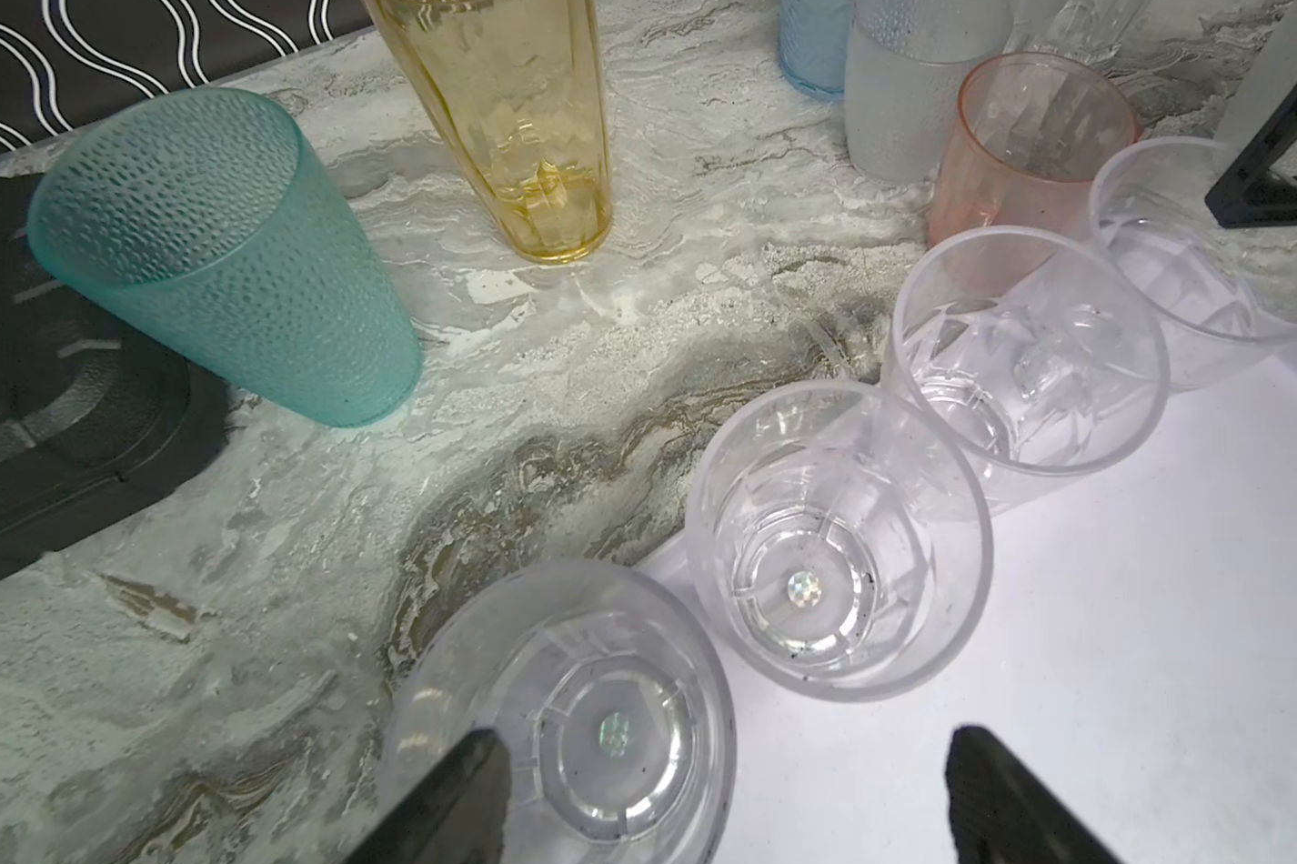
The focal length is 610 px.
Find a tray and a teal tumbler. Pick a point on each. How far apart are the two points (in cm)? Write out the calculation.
Tray: pixel (1292, 657), depth: about 23.5 cm
Teal tumbler: pixel (189, 213), depth: about 22.1 cm
Gap in the image plane: about 44.1 cm
Depth gap = 23.5 - 22.1 = 1.4 cm
Distance = sqrt(gap in the image plane^2 + depth gap^2) = sqrt(44.1^2 + 1.4^2) = 44.1 cm
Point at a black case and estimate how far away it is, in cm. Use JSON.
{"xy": [44, 421], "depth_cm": 21.1}
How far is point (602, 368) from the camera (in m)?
0.292
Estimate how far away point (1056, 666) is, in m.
0.235
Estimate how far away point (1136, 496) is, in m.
0.262
